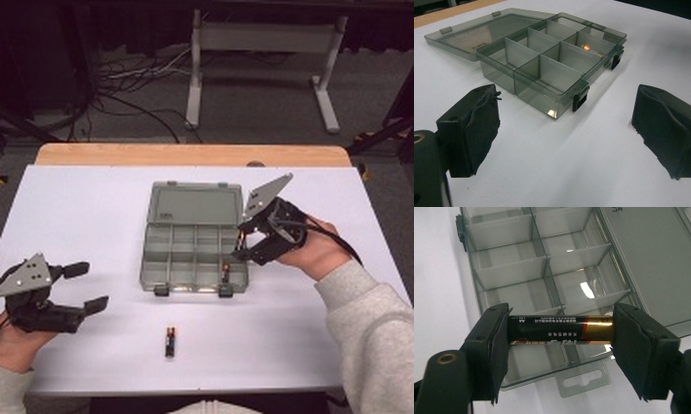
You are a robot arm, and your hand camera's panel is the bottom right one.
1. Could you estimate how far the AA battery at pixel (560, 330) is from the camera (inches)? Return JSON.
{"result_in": 3.3}
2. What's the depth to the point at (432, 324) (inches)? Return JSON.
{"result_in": 7.9}
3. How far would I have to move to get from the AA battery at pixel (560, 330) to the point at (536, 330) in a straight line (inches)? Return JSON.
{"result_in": 0.4}
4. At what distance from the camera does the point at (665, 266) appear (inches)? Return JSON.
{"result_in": 9.8}
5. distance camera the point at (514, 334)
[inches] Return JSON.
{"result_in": 3.3}
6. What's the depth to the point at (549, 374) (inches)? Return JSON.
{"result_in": 6.3}
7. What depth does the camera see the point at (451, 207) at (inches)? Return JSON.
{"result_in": 9.5}
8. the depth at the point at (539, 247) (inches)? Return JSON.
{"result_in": 8.2}
